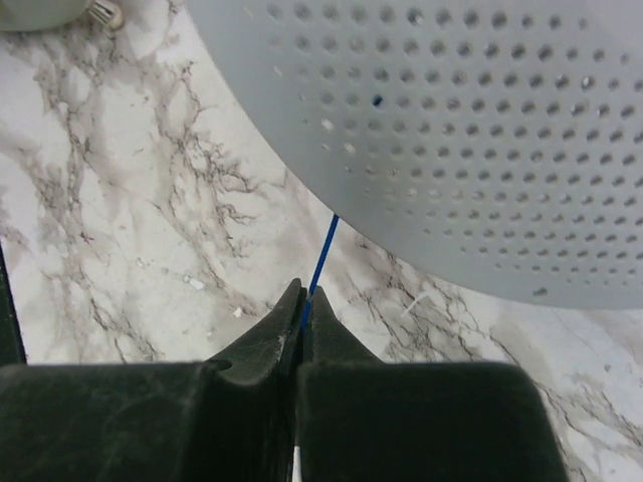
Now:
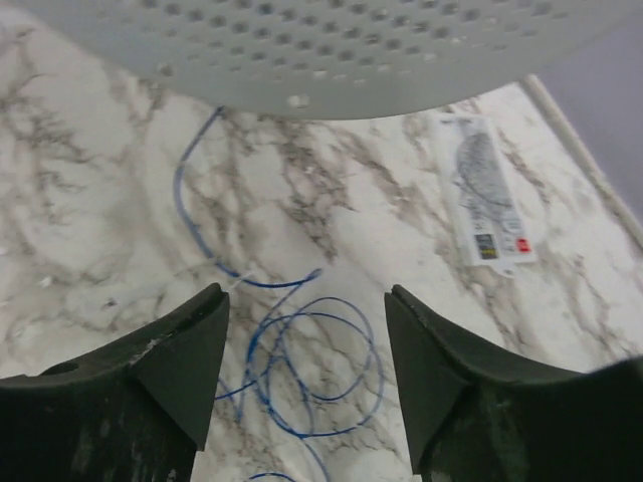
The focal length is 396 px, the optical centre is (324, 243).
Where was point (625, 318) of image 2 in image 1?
out of view
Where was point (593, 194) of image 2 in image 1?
out of view
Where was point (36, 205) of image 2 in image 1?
[219, 240]
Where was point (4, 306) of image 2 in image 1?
[210, 336]
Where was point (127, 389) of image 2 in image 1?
on the gripper
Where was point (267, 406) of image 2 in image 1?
hidden
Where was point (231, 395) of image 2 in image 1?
hidden
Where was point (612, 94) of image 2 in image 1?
out of view
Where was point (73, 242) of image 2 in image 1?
[254, 273]
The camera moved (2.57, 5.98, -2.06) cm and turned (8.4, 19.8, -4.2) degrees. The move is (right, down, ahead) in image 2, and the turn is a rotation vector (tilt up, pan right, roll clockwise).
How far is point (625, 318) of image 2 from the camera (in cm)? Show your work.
Same point in image 1: out of view, so can't triangulate
Estimated depth ≈ 38.4 cm
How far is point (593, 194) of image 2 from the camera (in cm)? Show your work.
Same point in image 1: out of view, so can't triangulate
Estimated depth ≈ 44.0 cm
